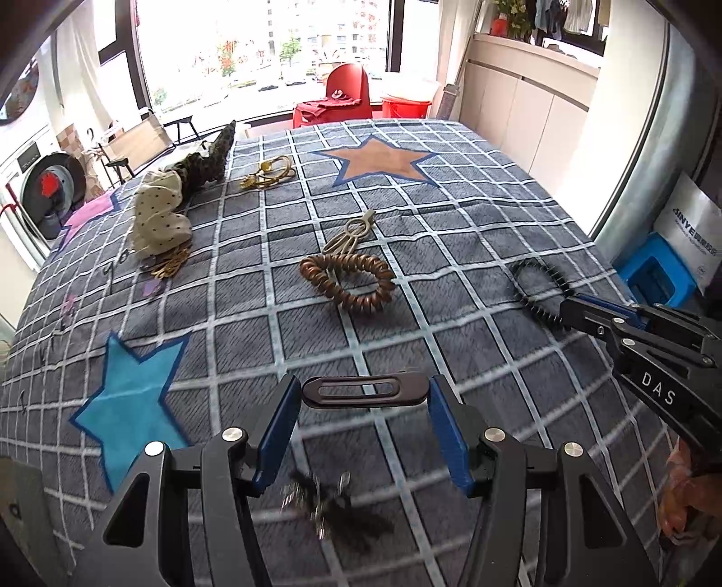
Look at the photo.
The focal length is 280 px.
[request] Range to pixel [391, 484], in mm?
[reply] Approximately 113 mm.
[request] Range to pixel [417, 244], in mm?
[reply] Approximately 204 mm.
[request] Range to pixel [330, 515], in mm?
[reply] Approximately 100 mm.
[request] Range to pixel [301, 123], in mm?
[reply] Approximately 1267 mm.
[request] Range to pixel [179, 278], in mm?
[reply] Approximately 182 mm.
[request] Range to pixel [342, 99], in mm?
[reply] Approximately 1267 mm.
